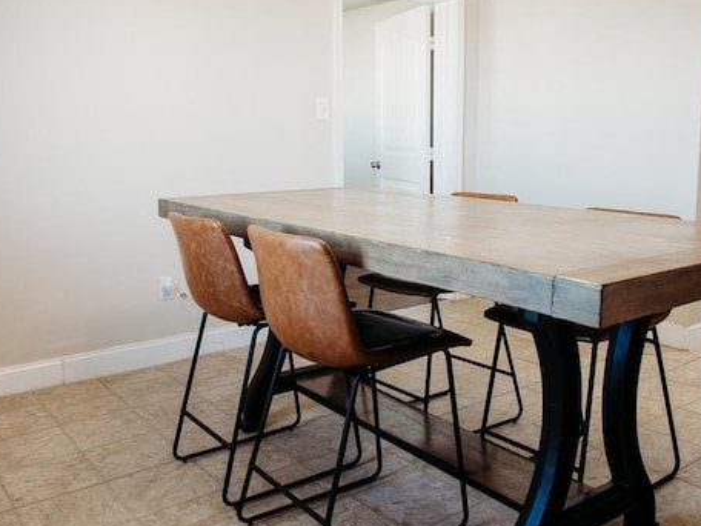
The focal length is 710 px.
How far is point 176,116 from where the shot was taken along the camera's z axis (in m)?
3.52

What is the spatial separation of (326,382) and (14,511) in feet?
3.56

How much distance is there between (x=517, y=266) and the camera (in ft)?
4.38

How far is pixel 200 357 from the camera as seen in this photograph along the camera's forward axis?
372 cm

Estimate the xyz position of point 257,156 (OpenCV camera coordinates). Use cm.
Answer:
(-50, -58, 381)

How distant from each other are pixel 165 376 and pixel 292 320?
1846 millimetres

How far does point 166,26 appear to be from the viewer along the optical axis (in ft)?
11.2

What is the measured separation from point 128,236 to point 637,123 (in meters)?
2.77

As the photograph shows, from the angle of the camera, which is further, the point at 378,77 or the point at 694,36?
the point at 378,77

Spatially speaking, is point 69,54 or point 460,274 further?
point 69,54

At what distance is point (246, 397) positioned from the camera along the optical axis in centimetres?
279

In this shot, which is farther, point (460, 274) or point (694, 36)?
point (694, 36)

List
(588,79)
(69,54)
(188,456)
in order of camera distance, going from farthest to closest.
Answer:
(588,79) → (69,54) → (188,456)

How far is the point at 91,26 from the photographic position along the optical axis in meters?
3.22

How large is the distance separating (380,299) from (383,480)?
108 inches

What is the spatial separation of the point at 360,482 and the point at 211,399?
40.8 inches

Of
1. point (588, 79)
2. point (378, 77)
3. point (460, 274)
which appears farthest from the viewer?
point (378, 77)

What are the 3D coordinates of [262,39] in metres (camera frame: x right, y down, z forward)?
(-0.47, -1.19, 3.73)

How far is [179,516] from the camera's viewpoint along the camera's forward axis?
7.19 ft

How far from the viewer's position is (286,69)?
384 centimetres

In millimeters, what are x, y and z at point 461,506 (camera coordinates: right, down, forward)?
(348, 760, 2211)

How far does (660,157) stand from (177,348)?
276 cm

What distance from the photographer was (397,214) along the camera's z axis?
223 centimetres
